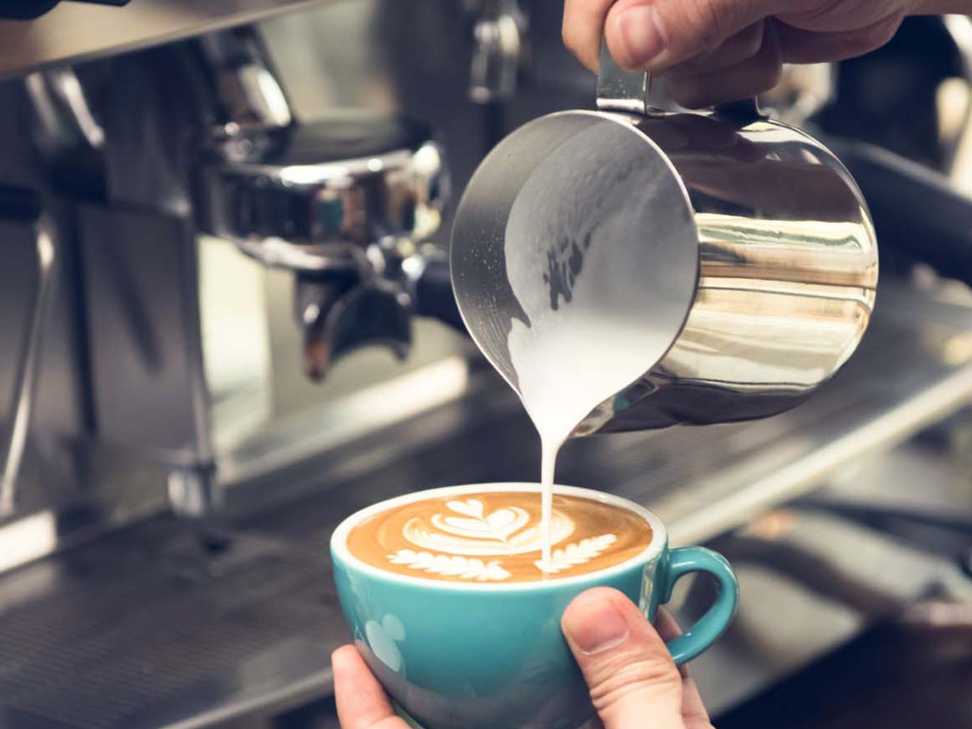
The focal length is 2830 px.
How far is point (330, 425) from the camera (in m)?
1.17
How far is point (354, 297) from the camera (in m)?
0.98
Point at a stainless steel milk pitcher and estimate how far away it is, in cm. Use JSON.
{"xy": [671, 250], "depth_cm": 81.4}
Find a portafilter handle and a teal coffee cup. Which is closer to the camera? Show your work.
Portafilter handle: at (938, 220), depth: about 99.8 cm
Teal coffee cup: at (505, 627), depth: about 77.6 cm
Depths: 77.6 < 99.8
Closer to the camera: teal coffee cup
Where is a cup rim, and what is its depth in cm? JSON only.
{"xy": [492, 488], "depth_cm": 85.8}
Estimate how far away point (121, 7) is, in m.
0.88
